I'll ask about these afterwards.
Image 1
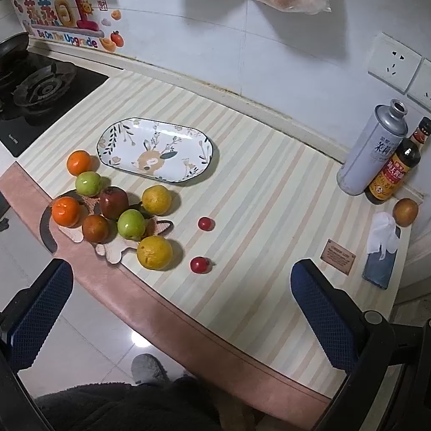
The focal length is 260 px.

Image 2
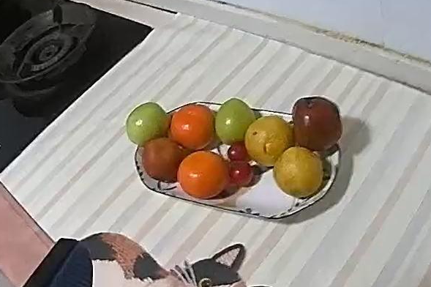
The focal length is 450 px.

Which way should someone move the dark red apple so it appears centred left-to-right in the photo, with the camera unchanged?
left
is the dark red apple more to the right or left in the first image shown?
left
